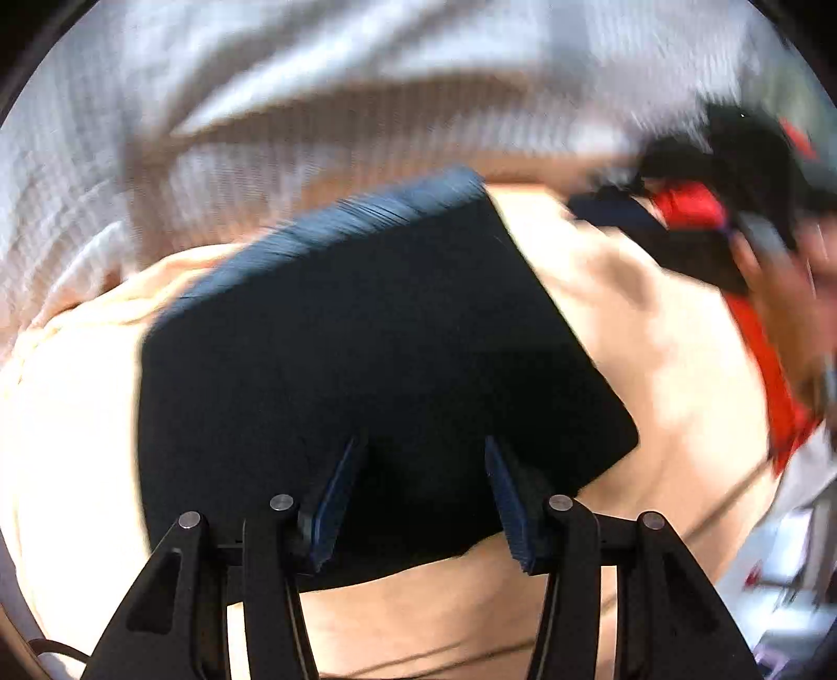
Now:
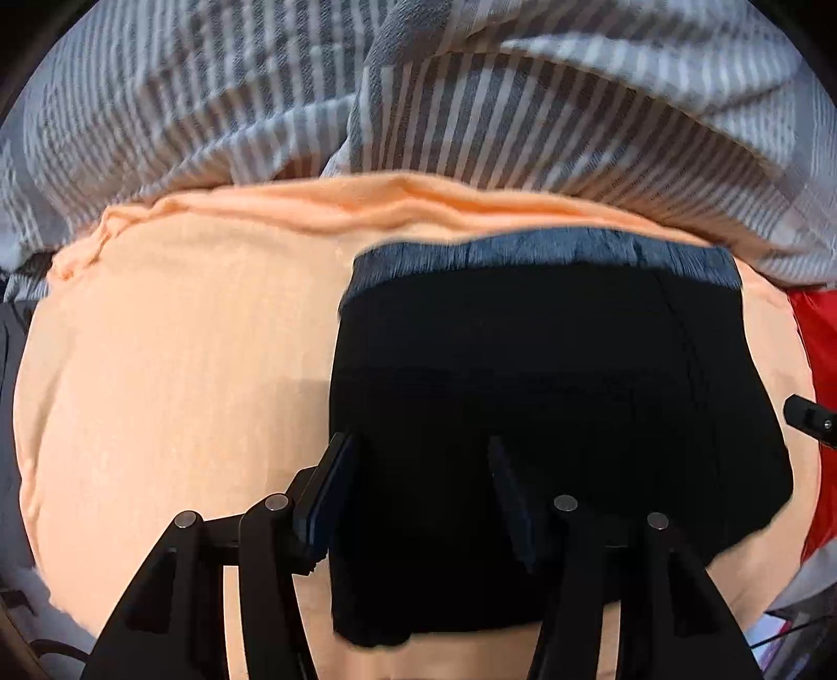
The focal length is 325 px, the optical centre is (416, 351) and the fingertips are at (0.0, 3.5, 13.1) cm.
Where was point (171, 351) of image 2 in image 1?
[60, 435]
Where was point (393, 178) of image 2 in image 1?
[165, 263]
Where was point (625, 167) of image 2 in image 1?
[342, 164]
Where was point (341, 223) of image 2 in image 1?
[146, 309]
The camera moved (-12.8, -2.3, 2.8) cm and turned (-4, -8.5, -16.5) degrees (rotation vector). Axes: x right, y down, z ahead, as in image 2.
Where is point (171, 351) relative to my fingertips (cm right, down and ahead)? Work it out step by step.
Same point in image 1: (60, 435)
Lens distortion: too large to triangulate
Depth by eye ≈ 16.5 cm
Right of the camera ≈ -15.8 cm
Down from the camera ≈ 0.0 cm
From the fingertips = (right, down, depth) - fingertips = (-15.8, 0.0, 16.5) - (0.0, 3.5, 13.1) = (-15.8, -3.5, 3.4) cm
Would closing now pinch that exact spot? no
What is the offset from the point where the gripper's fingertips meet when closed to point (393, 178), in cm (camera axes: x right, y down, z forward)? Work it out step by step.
Same point in image 1: (165, 263)
Lens distortion: too large to triangulate
Depth by eye ≈ 19.8 cm
Right of the camera ≈ -1.6 cm
Down from the camera ≈ -11.8 cm
From the fingertips = (right, down, depth) - fingertips = (-1.6, -11.8, 19.8) - (0.0, 3.5, 13.1) = (-1.6, -15.3, 6.7) cm
Would closing now pinch that exact spot? no
